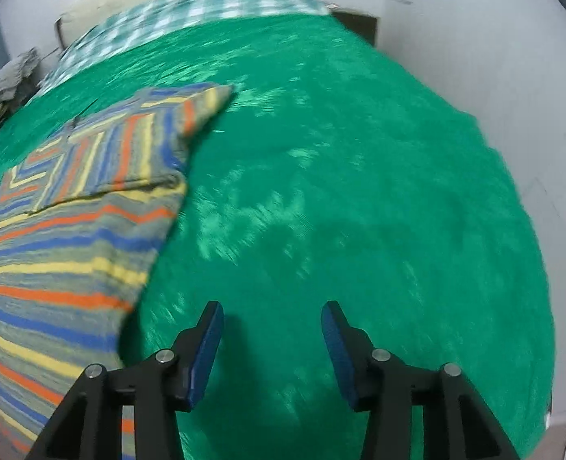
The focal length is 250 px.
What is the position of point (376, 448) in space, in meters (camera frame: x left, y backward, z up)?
(-0.023, -0.039, -0.050)

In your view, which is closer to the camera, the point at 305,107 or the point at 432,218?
the point at 432,218

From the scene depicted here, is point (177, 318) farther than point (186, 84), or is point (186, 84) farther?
point (186, 84)

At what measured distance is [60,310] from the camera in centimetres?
12.1

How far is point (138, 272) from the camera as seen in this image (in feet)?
0.48

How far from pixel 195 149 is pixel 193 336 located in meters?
0.18

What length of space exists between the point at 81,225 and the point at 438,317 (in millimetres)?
268

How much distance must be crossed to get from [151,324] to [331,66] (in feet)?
1.19

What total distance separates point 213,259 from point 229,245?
0.043 feet

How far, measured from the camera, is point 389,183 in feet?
0.57

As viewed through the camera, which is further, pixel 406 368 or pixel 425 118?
pixel 425 118

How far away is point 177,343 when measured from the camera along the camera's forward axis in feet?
0.25

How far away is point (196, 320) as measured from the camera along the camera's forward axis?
0.423 feet

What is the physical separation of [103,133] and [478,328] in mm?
411

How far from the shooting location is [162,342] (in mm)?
123

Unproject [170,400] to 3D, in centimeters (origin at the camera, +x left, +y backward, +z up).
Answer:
(3.2, -5.4, -4.8)

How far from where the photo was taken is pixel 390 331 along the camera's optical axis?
12.0 centimetres

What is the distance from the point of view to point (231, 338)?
0.12m

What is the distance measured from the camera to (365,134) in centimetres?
20.7

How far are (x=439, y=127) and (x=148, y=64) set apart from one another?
55.0cm

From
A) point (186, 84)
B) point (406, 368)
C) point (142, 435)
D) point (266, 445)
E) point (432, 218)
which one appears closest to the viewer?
point (142, 435)

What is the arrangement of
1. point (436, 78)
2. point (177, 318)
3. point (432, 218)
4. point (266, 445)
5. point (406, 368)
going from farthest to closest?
1. point (436, 78)
2. point (432, 218)
3. point (177, 318)
4. point (266, 445)
5. point (406, 368)

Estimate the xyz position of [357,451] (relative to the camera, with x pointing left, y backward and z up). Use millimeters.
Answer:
(-41, -89, -113)
